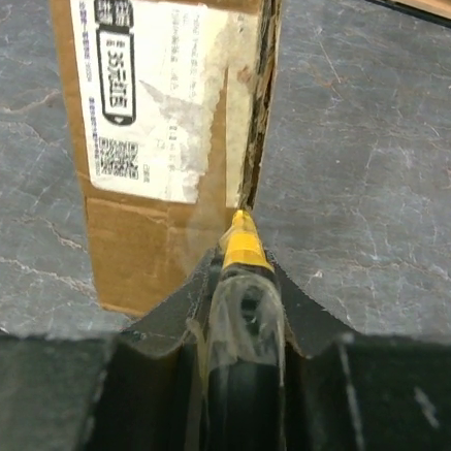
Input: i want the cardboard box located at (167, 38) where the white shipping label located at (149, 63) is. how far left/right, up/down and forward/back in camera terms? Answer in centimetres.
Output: 0.7 cm left, 0.7 cm down and 0.5 cm forward
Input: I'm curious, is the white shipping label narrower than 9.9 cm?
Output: yep
